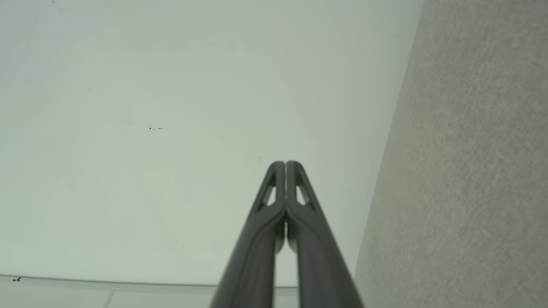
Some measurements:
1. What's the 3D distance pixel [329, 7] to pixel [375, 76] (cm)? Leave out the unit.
16.7
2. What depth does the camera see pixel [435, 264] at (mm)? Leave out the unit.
255
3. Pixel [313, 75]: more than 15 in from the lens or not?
yes
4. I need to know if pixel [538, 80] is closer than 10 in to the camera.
yes
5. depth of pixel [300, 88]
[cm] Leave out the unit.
60.3
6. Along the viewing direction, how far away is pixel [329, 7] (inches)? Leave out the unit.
20.1
